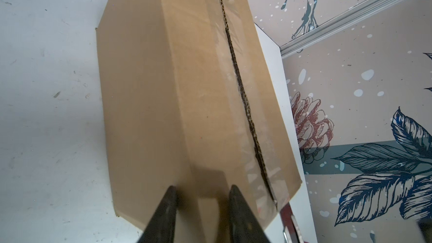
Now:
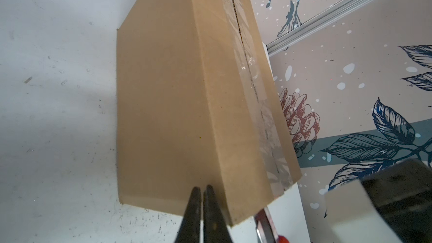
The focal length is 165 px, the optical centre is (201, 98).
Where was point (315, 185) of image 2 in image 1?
[326, 193]
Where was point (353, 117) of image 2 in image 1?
[369, 126]
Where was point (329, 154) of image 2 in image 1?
[342, 163]
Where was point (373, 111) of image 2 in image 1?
[393, 121]
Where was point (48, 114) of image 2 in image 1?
[75, 127]
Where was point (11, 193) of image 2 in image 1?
[45, 201]
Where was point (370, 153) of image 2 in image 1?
[387, 165]
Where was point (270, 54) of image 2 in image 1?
[283, 56]
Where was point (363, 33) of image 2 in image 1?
[385, 38]
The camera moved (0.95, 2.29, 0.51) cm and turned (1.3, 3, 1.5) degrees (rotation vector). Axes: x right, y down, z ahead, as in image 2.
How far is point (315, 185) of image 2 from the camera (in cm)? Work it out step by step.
Same point in image 1: (326, 193)
Lens distortion: small, but non-square pixels can throw off triangulation
Estimated depth ≈ 56.6 cm
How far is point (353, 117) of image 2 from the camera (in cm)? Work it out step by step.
Same point in image 1: (369, 126)
Lens distortion: small
Corrected for the turn = (369, 126) rotated by (-1.3, -3, -1.5) degrees = (354, 124)
Shift in y = 124 - 117 = 7 px, too small to triangulate
Estimated depth ≈ 53.0 cm
